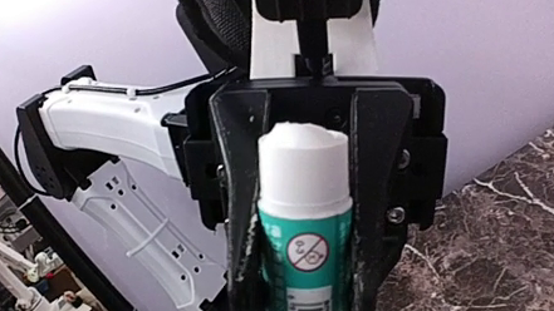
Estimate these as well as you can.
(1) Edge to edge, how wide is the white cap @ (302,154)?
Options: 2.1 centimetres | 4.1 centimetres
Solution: 2.1 centimetres
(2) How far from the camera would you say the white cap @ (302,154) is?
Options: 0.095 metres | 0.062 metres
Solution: 0.095 metres
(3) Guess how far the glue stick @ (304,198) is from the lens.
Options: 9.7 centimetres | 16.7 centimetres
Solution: 9.7 centimetres
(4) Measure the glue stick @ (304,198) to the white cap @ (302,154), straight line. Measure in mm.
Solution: 10 millimetres
